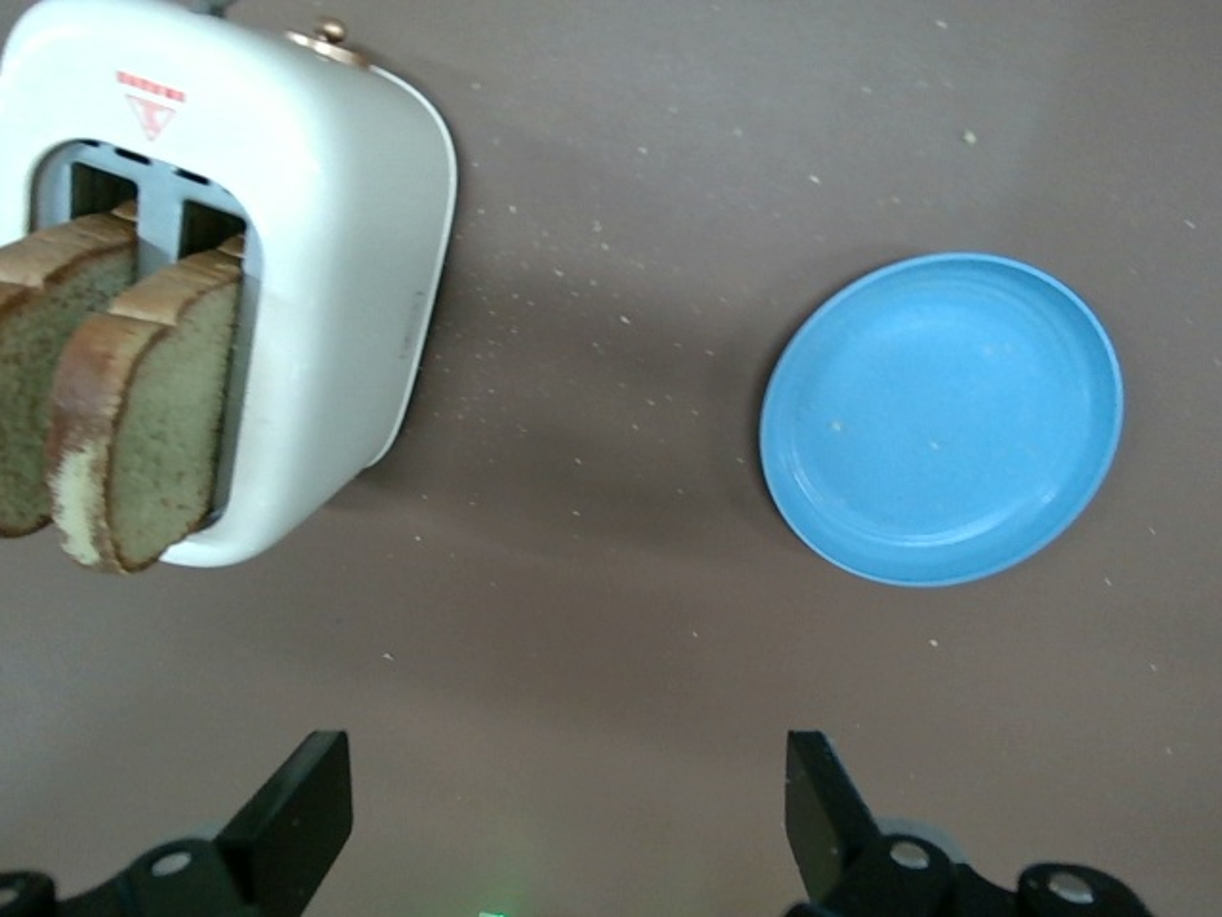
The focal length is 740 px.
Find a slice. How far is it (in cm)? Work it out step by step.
Pixel: (138, 396)
Edge pixels: (115, 569), (155, 276)
Span in pixels = sqrt((155 - 115)^2 + (569 - 276)^2) = 296 px
Actual span: about 10.0 cm
Depth = focal length * actual span / span in pixels = 740 * 10.0 / 296 = 25.0 cm
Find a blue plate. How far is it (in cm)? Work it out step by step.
Pixel: (940, 428)
Edge pixels: (762, 420), (1121, 420)
Span in pixels = 1121 - 762 = 359 px
Actual span: about 19.6 cm
Depth = focal length * actual span / span in pixels = 740 * 19.6 / 359 = 40.4 cm
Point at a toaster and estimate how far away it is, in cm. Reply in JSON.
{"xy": [273, 138], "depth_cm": 25.7}
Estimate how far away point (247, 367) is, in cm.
29.0
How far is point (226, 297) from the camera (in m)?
0.271
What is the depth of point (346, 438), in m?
0.361
